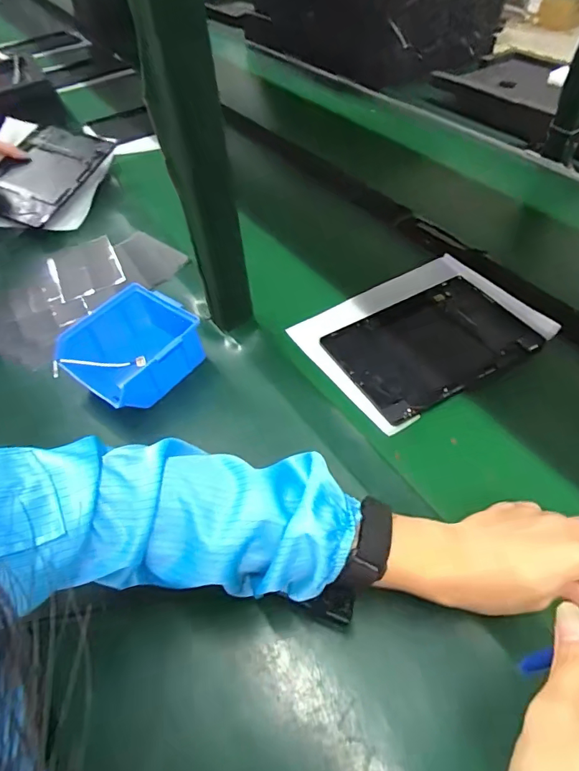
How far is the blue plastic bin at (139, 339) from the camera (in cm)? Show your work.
Opposite edges: (86, 388), (181, 304)
Real size ≈ 15.1 cm
Apparent size = √((181 − 86)² + (388 − 304)²) = 127 px
Focal length ≈ 460 px
Distance from the camera = focal length × real size ÷ apparent size = 460 × 15.1 ÷ 127 = 54.7 cm
